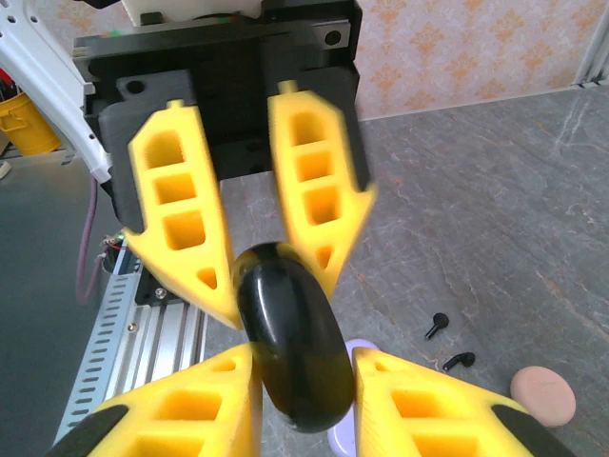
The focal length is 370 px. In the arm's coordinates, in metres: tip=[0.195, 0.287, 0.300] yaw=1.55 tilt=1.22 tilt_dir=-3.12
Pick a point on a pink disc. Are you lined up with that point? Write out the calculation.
Pink disc: at (538, 387)
Spot straight below the gripper: (309, 365)
Offset right in the picture: about 0.173 m
Offset up in the picture: about 0.083 m (measured in the arm's xy plane; from this camera angle, the point appears below the landing spot)
Picture right, in the arm's axes = (cos(yaw), sin(yaw)) = (cos(1.55), sin(1.55)) = (0.021, 1.000)
Picture up, in the arm's axes = (-sin(yaw), cos(yaw)) = (-1.000, 0.021)
Move = offset right * picture right + offset up * picture up = 0.173 * (0.021, 1.000) + 0.083 * (-1.000, 0.021) = (-0.079, 0.175) m
Goal = tip + move = (0.195, 0.287) + (-0.079, 0.175) = (0.116, 0.462) m
Length of the move = sqrt((-0.079)^2 + 0.175^2) = 0.192 m
Lined up (within 0.02 m)? 0.192 >= 0.02, so no
